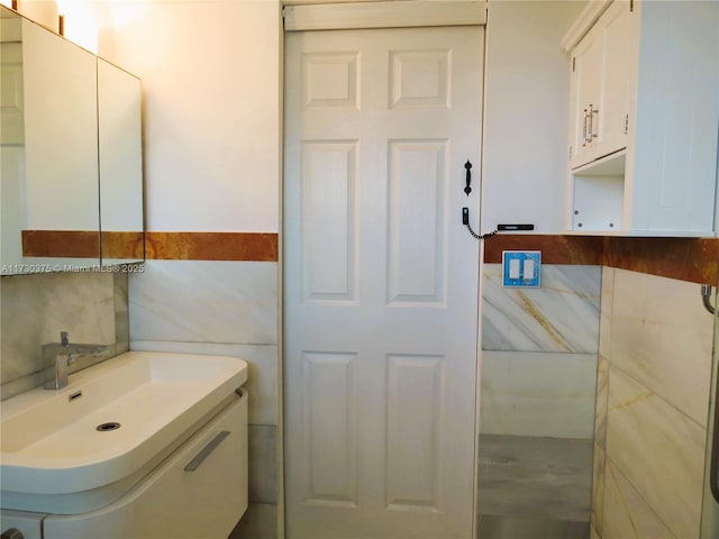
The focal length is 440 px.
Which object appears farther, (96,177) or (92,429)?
(96,177)

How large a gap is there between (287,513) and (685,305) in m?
1.59

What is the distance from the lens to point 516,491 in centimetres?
163

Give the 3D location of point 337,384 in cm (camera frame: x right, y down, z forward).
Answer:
(-9, 46, 175)

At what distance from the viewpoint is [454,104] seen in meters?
1.65

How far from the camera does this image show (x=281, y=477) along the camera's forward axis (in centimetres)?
173

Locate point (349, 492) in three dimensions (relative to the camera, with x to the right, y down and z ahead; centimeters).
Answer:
(-4, 90, 177)

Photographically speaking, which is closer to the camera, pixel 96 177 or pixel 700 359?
pixel 700 359

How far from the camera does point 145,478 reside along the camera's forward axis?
1.03 m

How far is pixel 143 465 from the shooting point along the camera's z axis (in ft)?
3.29

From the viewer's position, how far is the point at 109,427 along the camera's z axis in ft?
4.10

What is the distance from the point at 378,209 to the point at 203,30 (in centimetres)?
92

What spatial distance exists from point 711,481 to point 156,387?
1.56 meters

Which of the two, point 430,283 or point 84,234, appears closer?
point 84,234

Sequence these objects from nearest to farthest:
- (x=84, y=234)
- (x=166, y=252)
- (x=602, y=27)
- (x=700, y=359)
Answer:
(x=700, y=359)
(x=602, y=27)
(x=84, y=234)
(x=166, y=252)

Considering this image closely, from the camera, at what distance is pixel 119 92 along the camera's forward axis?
153 centimetres

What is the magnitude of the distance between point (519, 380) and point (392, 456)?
0.58m

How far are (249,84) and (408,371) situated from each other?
4.06ft

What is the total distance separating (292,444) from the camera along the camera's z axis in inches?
70.1

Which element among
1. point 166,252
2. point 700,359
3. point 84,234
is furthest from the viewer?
point 166,252

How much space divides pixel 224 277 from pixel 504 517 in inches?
54.4

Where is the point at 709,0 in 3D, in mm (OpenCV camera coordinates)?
(786, -605, 986)

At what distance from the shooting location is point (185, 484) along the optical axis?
1.18 metres
